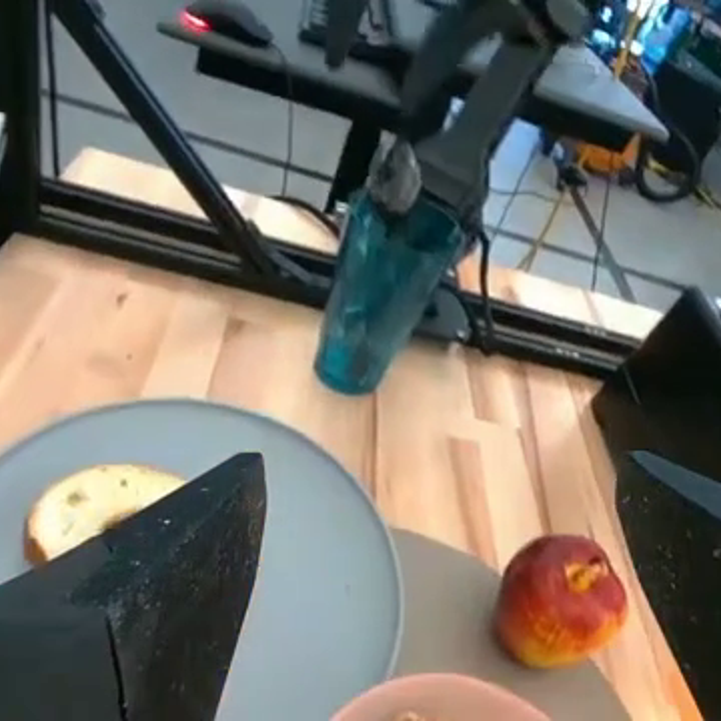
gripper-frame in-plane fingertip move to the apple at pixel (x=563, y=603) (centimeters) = right 9 / down 20
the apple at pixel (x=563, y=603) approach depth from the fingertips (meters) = 0.21
